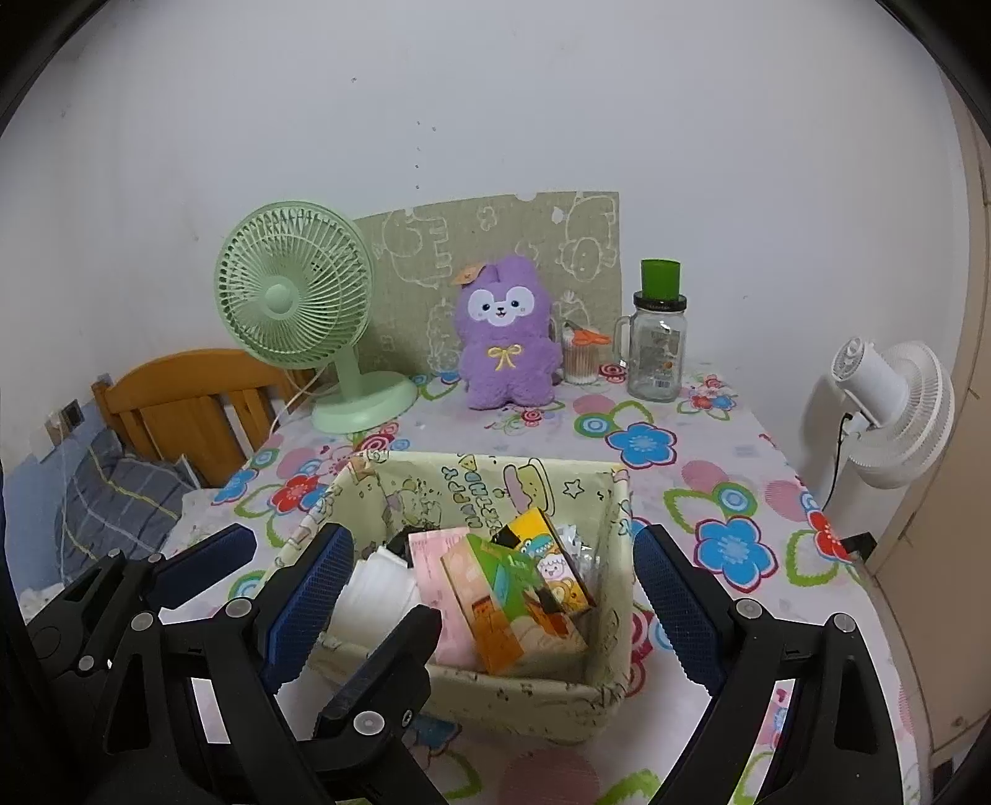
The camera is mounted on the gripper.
To remove the green cap located at (658, 275) from the shot by discarding one half, left or right, which half goes? right
Which half, bottom or top, does the green cap located at (658, 275) occupy after the frame is given a three-quarter turn clockwise? top
